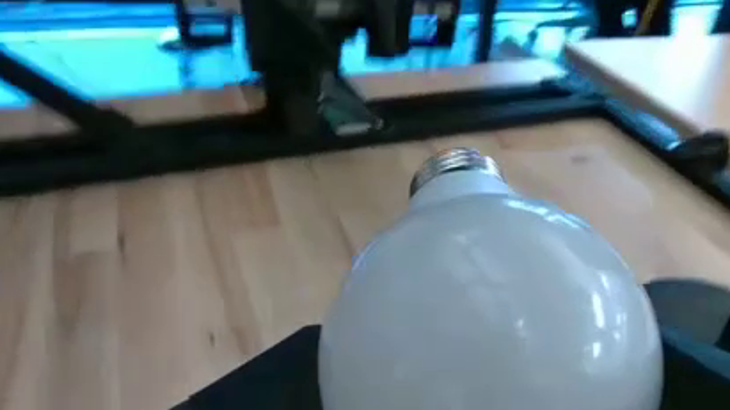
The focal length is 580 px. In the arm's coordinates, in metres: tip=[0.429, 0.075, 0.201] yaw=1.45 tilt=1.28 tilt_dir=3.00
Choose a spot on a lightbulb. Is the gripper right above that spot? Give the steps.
Lightbulb: at (480, 382)
Spot straight below the gripper: (489, 349)
Error right in the picture: about -0.005 m
Error up in the picture: about -0.024 m
Picture right, in the arm's axes = (cos(yaw), sin(yaw)) = (cos(1.45), sin(1.45)) = (0.121, 0.993)
Picture up, in the arm's axes = (-sin(yaw), cos(yaw)) = (-0.993, 0.121)
Move = error right * picture right + error up * picture up = -0.005 * (0.121, 0.993) + (-0.024) * (-0.993, 0.121) = (0.023, -0.008) m
Goal = tip + move = (0.429, 0.075) + (0.023, -0.008) = (0.452, 0.067) m
Distance to move = sqrt(0.023^2 + (-0.008)^2) = 0.024 m
Lined up (within 0.02 m)? 0.024 >= 0.02, so no
